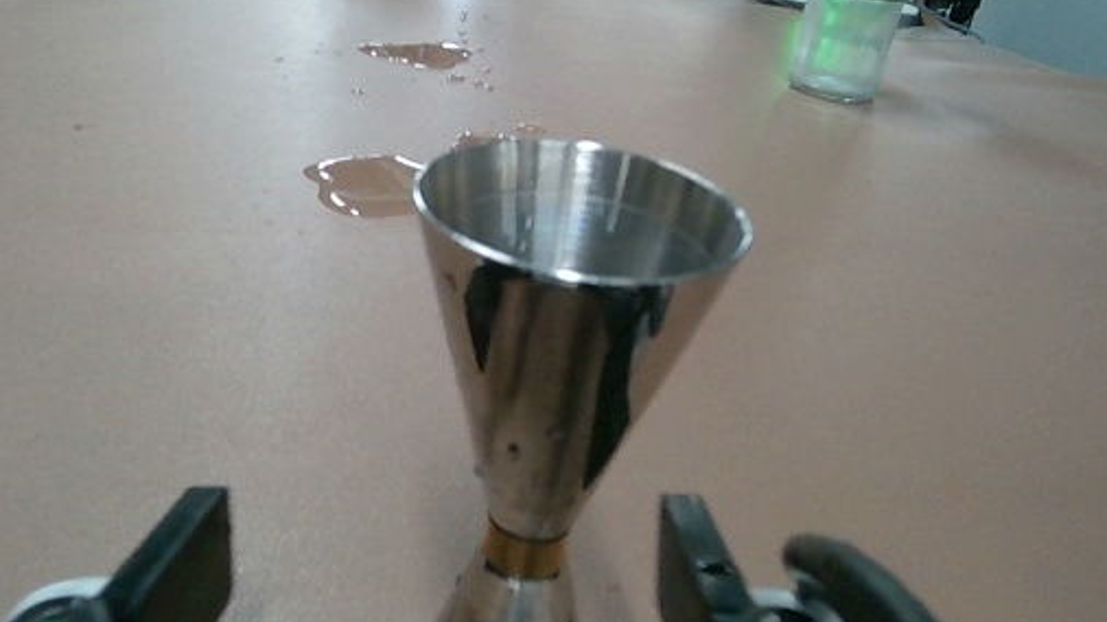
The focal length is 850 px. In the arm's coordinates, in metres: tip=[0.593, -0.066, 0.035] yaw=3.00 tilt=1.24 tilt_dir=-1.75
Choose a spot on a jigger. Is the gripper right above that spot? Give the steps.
Jigger: at (556, 296)
Where the gripper would land: (443, 544)
Error right in the picture ≈ 0.010 m
Error up in the picture ≈ -0.035 m (as if seen from straight overhead; perspective puts the point's pixel above the landing spot)
Picture right, in the arm's axes = (cos(yaw), sin(yaw)) = (cos(3.00), sin(3.00)) = (-0.990, 0.141)
Picture up, in the arm's axes = (-sin(yaw), cos(yaw)) = (-0.141, -0.990)
Move = error right × picture right + error up × picture up = 0.010 × (-0.990, 0.141) + (-0.035) × (-0.141, -0.990) = (-0.005, 0.036) m
New position = tip + move = (0.593, -0.066) + (-0.005, 0.036) = (0.588, -0.030) m
Length of the move = √((-0.005)² + 0.036²) = 0.036 m
Lined up (within 0.02 m)? 0.036 ≥ 0.02, so no
